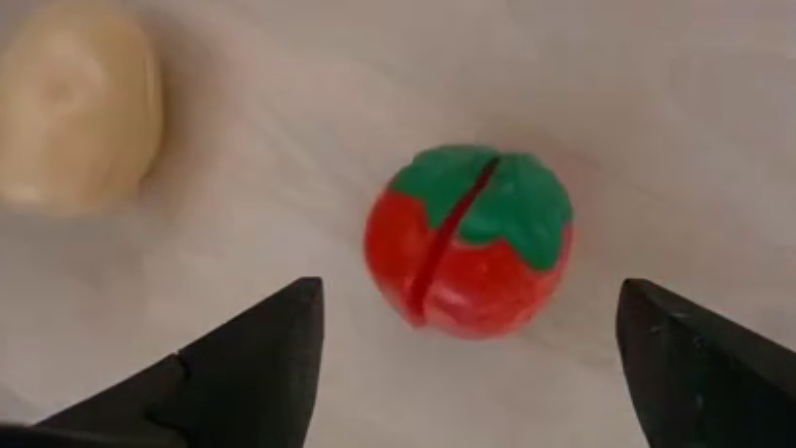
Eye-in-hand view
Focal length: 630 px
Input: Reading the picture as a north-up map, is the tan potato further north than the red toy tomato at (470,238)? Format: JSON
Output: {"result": "yes"}
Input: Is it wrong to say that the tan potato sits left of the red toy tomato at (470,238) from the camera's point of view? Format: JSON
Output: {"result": "no"}
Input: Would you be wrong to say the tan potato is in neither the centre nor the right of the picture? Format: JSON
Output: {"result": "no"}
